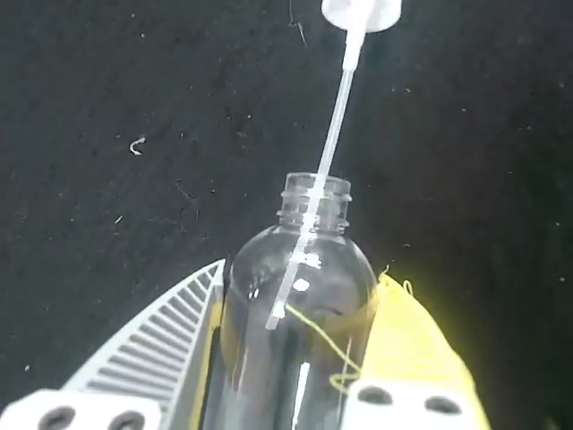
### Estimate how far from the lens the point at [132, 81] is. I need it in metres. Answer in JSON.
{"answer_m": 0.143}

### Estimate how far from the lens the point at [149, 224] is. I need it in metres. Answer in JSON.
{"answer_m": 0.152}

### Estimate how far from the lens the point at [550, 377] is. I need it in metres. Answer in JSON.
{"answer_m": 0.139}

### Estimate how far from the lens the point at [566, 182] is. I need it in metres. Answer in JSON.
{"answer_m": 0.132}

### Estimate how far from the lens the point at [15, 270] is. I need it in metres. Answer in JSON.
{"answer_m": 0.161}

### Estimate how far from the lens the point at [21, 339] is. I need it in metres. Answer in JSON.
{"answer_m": 0.163}

